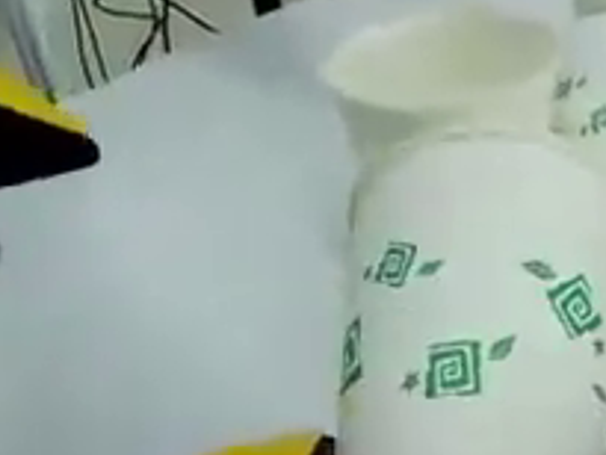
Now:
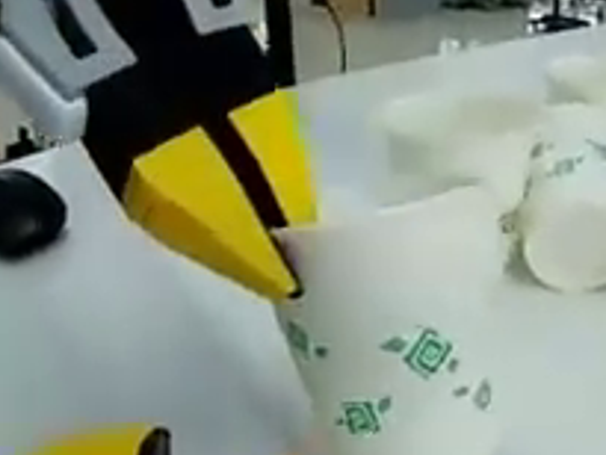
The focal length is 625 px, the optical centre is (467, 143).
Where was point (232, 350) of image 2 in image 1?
[165, 427]
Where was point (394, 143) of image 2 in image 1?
[356, 119]
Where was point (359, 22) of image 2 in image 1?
out of view
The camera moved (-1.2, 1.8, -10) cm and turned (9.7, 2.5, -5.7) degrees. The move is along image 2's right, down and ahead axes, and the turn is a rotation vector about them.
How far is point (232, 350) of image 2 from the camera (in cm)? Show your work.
Match in image 1: (165, 427)
Lens distortion: too large to triangulate
Depth by eye ≈ 24.8 cm
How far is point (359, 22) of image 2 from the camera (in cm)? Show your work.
Match in image 1: out of view, so can't triangulate
Depth by eye ≈ 494.1 cm
